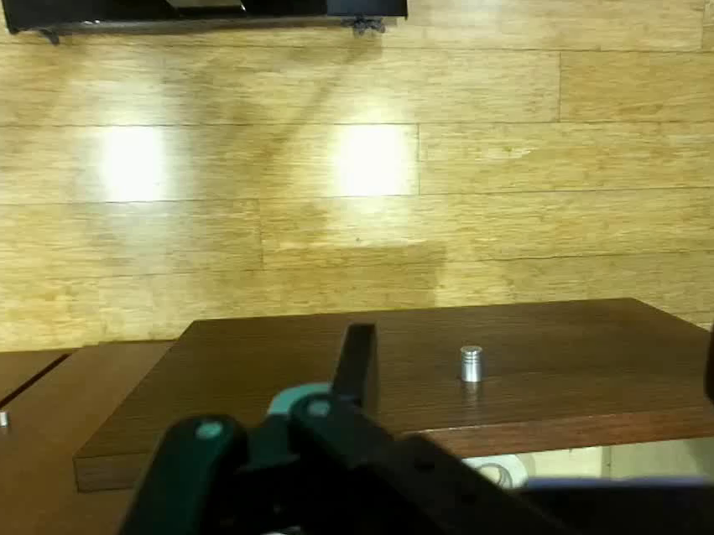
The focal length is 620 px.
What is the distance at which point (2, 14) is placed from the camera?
111.8 cm

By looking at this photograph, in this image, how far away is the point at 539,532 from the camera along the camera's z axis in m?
0.07

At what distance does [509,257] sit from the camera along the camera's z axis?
3.996 ft

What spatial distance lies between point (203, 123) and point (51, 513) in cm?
73.5

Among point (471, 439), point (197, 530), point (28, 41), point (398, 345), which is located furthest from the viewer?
point (28, 41)

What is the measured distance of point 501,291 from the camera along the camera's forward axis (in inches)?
48.36

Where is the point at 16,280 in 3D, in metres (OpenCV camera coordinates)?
(-0.614, 0.024, 1.196)

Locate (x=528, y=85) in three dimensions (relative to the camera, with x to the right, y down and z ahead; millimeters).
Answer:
(330, -352, 1162)

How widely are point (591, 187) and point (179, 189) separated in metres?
0.79

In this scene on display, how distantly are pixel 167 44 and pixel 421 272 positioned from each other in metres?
0.62

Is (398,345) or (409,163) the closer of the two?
(398,345)

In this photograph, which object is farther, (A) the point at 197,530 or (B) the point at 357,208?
(B) the point at 357,208

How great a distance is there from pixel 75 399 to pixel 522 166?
0.86 meters

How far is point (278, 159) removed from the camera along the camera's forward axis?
3.859 ft

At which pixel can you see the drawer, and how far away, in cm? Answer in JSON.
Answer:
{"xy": [598, 433], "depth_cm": 29.2}

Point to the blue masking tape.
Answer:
(514, 466)

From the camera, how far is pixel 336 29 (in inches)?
44.76

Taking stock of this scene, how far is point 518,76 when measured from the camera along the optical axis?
1.16 m

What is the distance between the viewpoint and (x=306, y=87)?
1154mm
